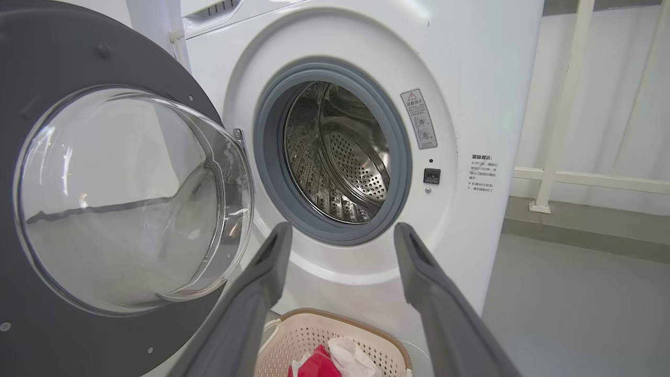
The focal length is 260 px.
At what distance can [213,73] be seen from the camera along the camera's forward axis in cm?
50.5

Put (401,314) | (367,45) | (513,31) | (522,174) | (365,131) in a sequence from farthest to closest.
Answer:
1. (522,174)
2. (365,131)
3. (401,314)
4. (367,45)
5. (513,31)

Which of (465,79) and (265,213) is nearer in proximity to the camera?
(465,79)

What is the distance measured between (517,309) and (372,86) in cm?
75.1

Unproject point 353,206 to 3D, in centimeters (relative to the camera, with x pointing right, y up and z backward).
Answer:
(6.3, 1.5, -82.3)

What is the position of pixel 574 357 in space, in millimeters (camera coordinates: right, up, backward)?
(574, -346, -578)

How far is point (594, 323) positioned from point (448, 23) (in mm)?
857

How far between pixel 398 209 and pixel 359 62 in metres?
0.230

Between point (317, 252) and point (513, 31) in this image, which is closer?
point (513, 31)

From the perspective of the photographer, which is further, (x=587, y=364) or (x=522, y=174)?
(x=522, y=174)

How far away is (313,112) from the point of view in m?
0.783

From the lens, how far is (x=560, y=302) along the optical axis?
737 mm

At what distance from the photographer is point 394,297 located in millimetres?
474

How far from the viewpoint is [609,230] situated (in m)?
0.904

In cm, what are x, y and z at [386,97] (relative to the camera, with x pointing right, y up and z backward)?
(7.5, 16.3, -36.4)

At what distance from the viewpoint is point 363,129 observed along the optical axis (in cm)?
76.4

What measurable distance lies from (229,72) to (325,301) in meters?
0.517

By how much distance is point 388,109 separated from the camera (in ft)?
1.194

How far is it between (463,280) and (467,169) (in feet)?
0.561

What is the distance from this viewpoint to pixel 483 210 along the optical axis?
334mm

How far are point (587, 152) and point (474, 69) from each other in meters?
1.113

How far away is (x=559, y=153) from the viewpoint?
3.173 feet

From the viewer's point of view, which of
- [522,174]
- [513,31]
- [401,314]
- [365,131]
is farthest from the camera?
[522,174]
